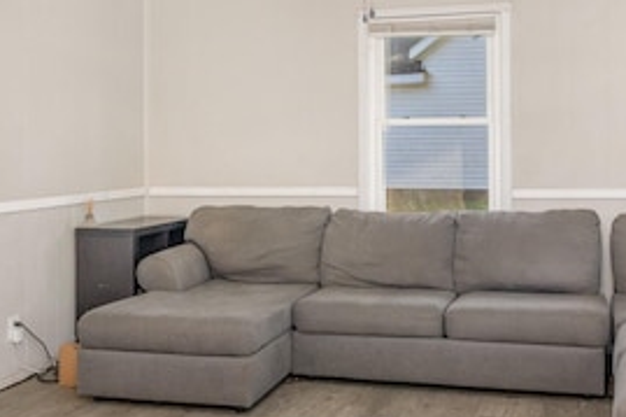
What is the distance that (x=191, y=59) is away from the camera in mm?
5640

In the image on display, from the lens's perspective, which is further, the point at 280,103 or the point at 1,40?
the point at 280,103

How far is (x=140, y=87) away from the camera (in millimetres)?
5676

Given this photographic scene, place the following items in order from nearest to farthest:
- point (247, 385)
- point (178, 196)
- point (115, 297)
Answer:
1. point (247, 385)
2. point (115, 297)
3. point (178, 196)

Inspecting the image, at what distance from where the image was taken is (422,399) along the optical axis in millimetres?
4133

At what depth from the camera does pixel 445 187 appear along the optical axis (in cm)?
524

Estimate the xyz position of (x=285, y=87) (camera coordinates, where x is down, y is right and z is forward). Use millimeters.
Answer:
(-855, -190, 5449)

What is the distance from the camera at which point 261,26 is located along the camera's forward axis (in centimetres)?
546

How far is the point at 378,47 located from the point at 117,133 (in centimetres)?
189

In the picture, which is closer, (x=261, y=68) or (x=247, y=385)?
(x=247, y=385)

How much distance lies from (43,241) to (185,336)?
1237mm

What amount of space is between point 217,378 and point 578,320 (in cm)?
186

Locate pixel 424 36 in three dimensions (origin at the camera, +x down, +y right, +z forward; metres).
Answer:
(-1.17, 0.76, 5.18)

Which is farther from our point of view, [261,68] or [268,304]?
[261,68]

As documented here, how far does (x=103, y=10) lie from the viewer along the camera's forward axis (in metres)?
5.19

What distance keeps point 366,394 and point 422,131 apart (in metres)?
1.89

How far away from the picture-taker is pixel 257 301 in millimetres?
4405

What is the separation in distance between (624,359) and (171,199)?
11.6 feet

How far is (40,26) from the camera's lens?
4.59m

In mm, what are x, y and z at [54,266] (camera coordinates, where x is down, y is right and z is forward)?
(340, -1537, 4782)

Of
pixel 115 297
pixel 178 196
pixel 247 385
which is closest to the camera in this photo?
pixel 247 385

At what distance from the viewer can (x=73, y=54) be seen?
4900mm

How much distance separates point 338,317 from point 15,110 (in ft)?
7.02
